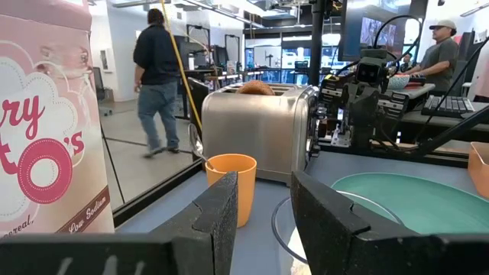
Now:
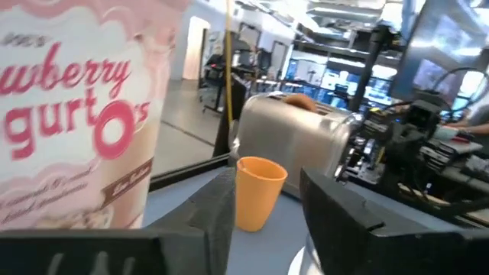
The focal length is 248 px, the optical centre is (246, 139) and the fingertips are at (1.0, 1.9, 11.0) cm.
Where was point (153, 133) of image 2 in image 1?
[96, 161]
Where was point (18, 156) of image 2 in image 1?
out of view
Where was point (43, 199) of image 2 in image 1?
out of view
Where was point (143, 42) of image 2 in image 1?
[48, 71]
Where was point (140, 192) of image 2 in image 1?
[105, 226]
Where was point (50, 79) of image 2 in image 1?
out of view
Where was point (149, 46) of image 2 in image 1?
[58, 74]
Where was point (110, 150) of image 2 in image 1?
[48, 193]
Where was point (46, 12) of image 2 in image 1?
out of view
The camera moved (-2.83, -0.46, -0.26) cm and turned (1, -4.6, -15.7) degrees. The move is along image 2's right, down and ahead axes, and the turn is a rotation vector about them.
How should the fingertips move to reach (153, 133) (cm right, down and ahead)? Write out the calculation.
Match in image 1: (96, 161)
Lens distortion: small
Corrected for the turn = (96, 161) rotated by (-1, 4.6, 15.7) degrees = (121, 127)
Shift in x = 121 - 153 = -32 px
Pixels from centre = 121 - 246 = -125 px
Depth = (focal length · move right - pixels from centre · move ahead) / shift = (248 · (-2.83) - (-125) · (-0.26)) / (-32) = (-701.84 - 32.5) / (-32) = -734.34 / (-32) = 22.9 cm
Right of the camera = (x - centre x) · depth / focal length = (153 - 246) · 22.9 / 248 = -8.6 cm
Down from the camera = (y - centre y) · depth / focal length = (133 - 139) · 22.9 / 248 = -0.6 cm
Offset = (right, down, depth) - fingertips = (-8.6, -0.6, 22.9) - (1.0, 1.9, 11.0) = (-9.6, -2.5, 11.9) cm
Between the fingers? no
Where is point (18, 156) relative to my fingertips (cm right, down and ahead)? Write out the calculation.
Match in image 1: out of view, so can't triangulate
Depth ≈ 12.3 cm
Right of the camera ≈ -11.5 cm
Down from the camera ≈ 0.8 cm
Offset = (right, down, depth) - fingertips = (-11.5, 0.8, 12.3) - (1.0, 1.9, 11.0) = (-12.5, -1.1, 1.3) cm
Between the fingers? no
